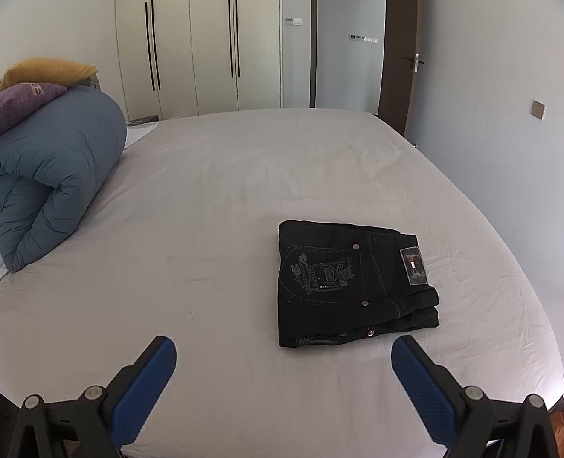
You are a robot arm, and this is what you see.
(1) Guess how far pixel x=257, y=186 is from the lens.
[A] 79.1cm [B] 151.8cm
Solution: A
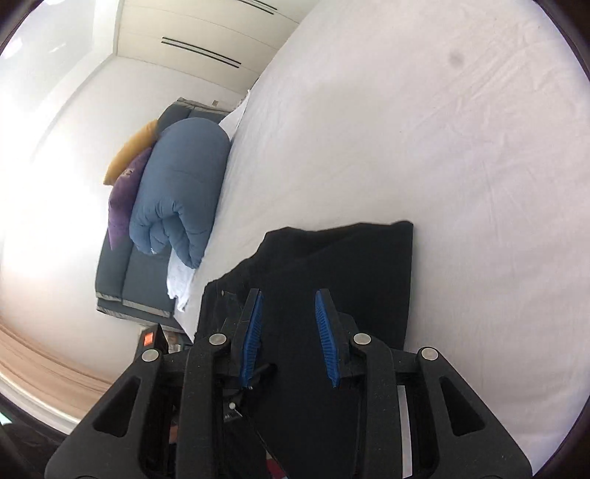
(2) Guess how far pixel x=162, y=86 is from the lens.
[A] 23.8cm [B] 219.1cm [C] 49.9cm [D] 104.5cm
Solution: B
